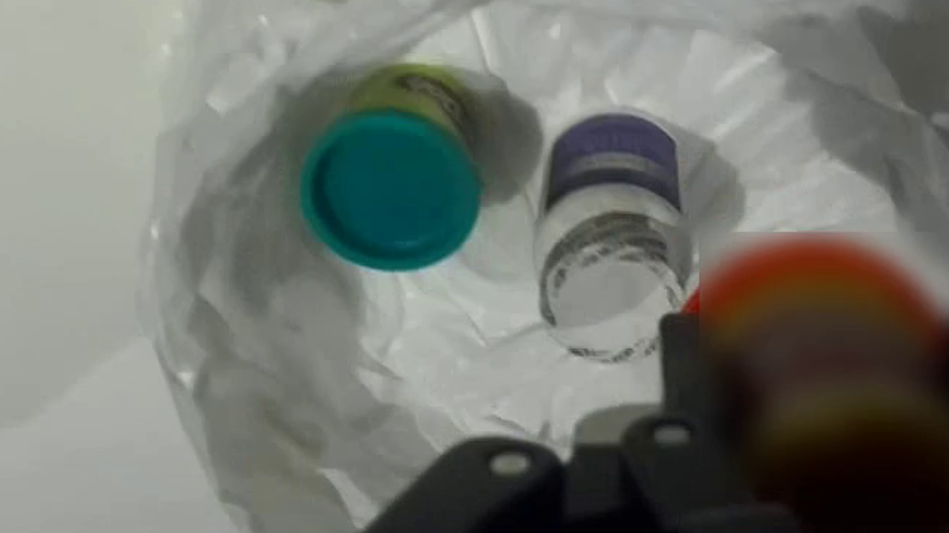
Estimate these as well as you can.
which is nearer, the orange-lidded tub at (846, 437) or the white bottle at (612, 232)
The orange-lidded tub, by the look of it.
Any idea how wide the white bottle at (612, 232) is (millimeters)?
It measures about 42 mm.
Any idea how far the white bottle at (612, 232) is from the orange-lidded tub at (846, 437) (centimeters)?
Estimated: 16.1 cm.
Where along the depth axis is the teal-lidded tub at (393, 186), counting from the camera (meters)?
That's 0.307 m.
